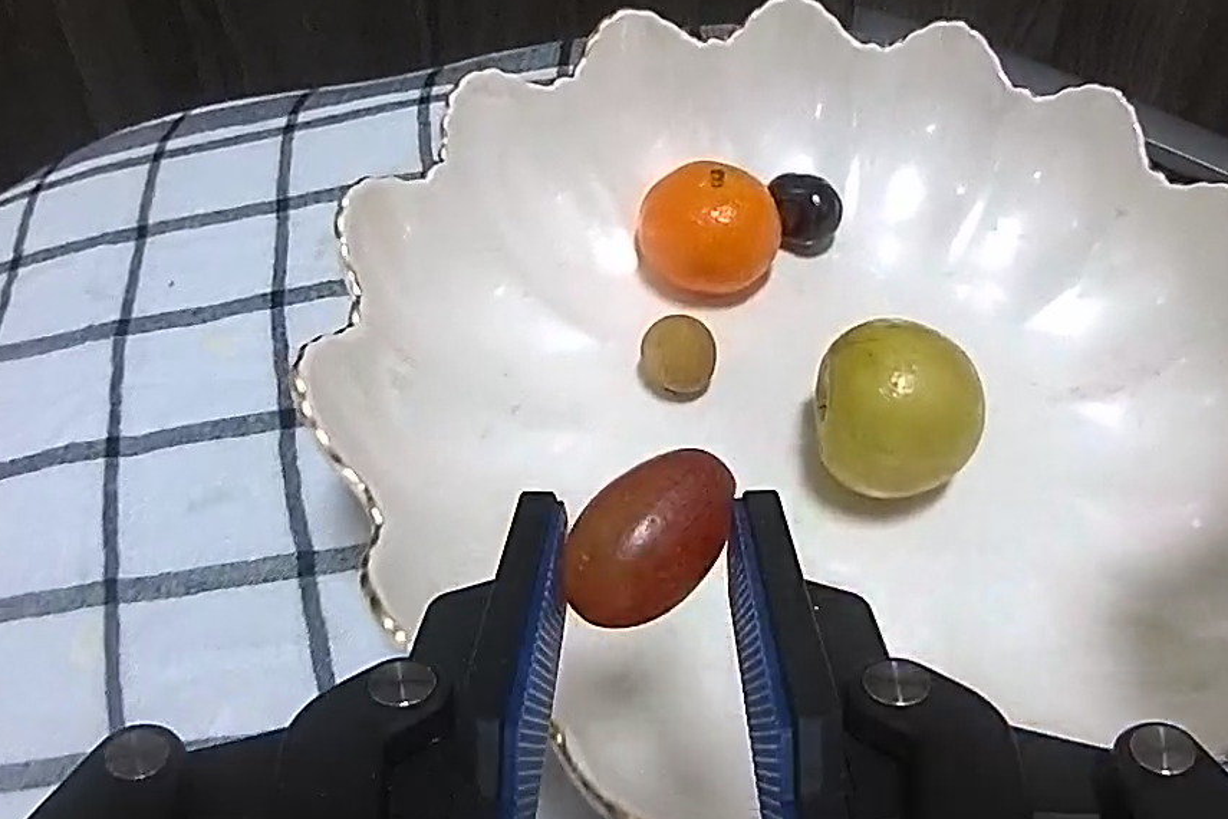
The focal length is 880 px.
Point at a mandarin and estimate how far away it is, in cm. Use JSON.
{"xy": [708, 233], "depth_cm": 27.5}
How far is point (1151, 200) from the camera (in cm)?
26.7
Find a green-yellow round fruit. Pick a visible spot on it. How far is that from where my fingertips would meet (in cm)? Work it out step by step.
Where the fingertips would meet: pixel (642, 522), depth ≈ 13.1 cm
Green-yellow round fruit: pixel (898, 410), depth ≈ 21.2 cm
Ahead = object depth − fingertip depth = 21.2 − 13.1 = 8.1 cm
Right of the fingertips ≈ 6.3 cm
Down from the fingertips ≈ -0.6 cm
Straight-line distance = √(ahead² + right² + down²) = √(8.1² + 6.3² + (-0.6)²) = 10.3 cm
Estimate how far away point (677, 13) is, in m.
0.637
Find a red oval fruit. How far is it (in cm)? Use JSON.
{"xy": [647, 539], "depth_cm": 11.1}
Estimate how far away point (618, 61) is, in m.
0.298
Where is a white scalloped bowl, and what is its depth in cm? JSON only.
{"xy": [1089, 209], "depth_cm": 28.4}
